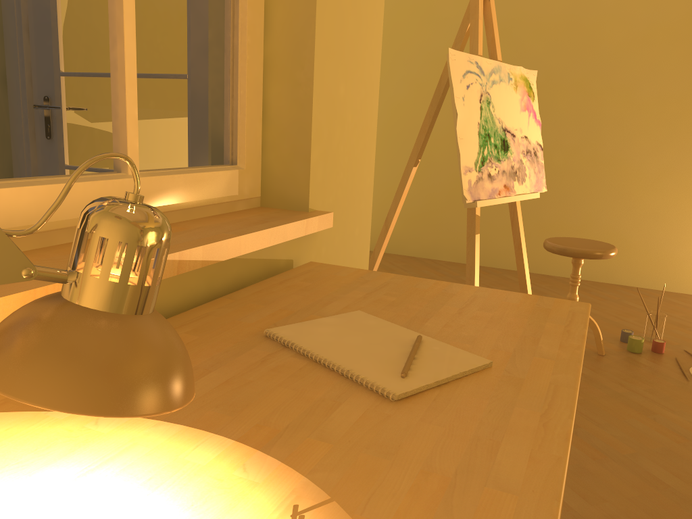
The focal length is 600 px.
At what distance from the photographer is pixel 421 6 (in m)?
4.73

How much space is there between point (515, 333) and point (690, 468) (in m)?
1.40

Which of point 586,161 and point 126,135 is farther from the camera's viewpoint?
point 586,161

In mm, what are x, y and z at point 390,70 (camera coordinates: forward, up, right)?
(4928, 1553, 364)

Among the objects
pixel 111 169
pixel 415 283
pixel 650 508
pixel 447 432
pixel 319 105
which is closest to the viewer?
pixel 447 432

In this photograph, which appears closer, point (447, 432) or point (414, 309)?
point (447, 432)

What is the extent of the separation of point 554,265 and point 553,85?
137 centimetres

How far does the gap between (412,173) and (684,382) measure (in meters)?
1.77

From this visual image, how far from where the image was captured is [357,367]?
33.5 inches

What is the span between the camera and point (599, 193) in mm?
4457

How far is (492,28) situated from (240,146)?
2229 millimetres

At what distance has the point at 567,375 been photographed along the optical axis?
0.89m

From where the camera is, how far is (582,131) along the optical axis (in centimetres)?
443

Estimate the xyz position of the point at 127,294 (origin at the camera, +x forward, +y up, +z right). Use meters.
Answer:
(0.38, -0.02, -0.14)

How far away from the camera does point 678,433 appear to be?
225 centimetres

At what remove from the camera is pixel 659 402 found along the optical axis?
2.51m

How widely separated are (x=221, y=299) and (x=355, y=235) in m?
0.77

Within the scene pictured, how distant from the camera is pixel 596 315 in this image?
12.2ft

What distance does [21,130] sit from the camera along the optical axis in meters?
0.95

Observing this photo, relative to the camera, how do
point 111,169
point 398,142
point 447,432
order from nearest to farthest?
point 447,432
point 111,169
point 398,142

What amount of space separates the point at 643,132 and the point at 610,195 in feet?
1.61

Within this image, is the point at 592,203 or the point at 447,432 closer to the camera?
the point at 447,432

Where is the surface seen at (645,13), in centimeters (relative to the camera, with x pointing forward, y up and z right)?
(413, 169, 206)
